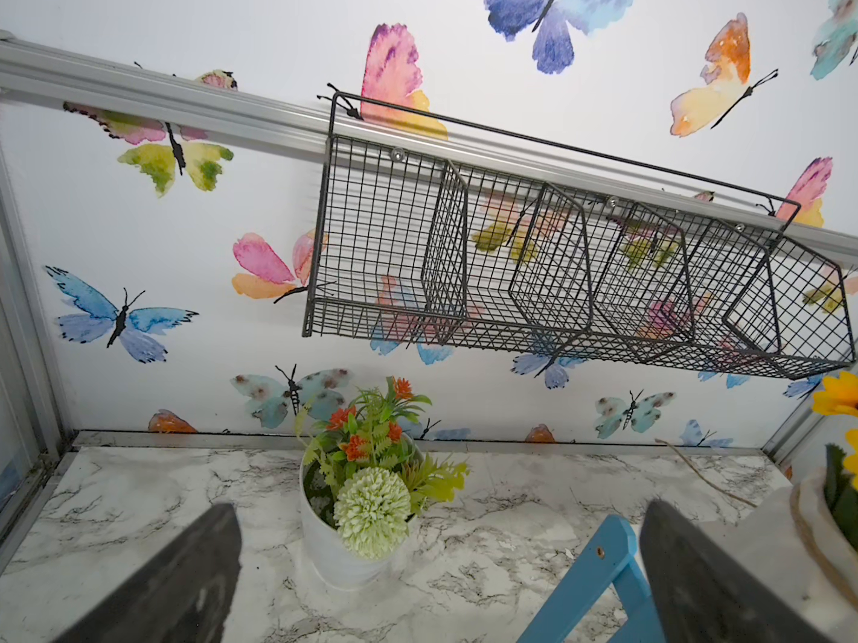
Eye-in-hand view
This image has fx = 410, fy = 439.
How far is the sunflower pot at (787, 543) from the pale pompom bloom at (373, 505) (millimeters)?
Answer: approx 264 mm
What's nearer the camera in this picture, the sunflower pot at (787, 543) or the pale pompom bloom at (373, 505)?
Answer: That's the sunflower pot.
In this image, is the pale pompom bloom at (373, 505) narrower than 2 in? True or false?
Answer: False
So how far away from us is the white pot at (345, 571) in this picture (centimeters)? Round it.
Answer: Approximately 39 cm.
